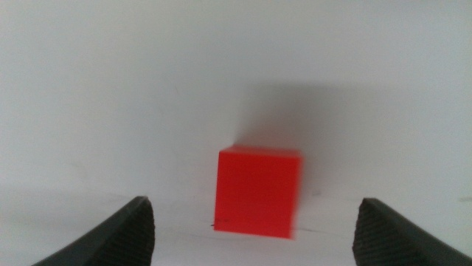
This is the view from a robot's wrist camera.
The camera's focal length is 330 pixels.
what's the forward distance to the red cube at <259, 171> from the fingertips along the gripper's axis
The red cube at <259, 171>: 3.1 inches.
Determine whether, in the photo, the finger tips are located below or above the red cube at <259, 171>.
In the photo, the finger tips are below the red cube at <259, 171>.
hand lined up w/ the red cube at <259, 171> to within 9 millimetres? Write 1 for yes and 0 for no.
0
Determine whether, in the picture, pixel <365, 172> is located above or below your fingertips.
In the picture, pixel <365, 172> is above the fingertips.
